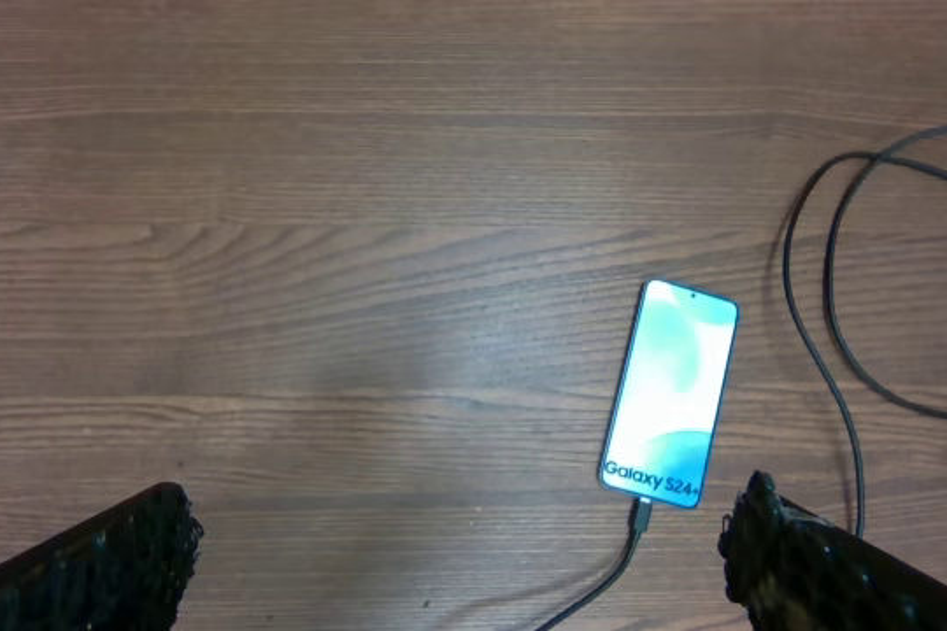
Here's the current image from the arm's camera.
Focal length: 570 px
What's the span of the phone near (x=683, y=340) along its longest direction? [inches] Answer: About 6.2 inches, I think.
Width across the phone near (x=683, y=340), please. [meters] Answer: 0.073 meters wide.
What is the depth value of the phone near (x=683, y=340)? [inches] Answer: Estimated at 16.7 inches.
